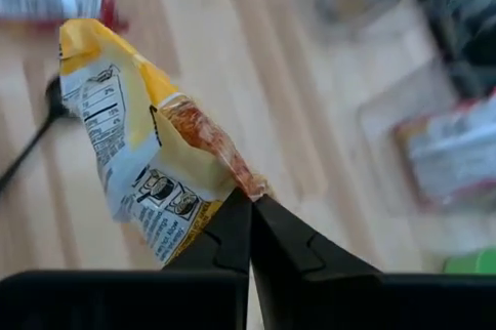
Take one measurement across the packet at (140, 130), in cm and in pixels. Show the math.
Physical size ≈ 4.2 cm
Edge pixels: (97, 167), (183, 94)
Size in the image = √((183 − 97)² + (167 − 94)²) = 113 px
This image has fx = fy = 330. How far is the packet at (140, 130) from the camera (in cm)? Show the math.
Distance = focal length × physical size / size in the image = 330 × 4.2 / 113 = 12.3 cm
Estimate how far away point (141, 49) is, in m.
0.308
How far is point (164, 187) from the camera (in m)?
0.114
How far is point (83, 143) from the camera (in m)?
0.261
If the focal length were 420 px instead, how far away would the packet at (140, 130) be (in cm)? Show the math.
Distance = focal length × physical size / size in the image = 420 × 4.2 / 113 = 15.6 cm
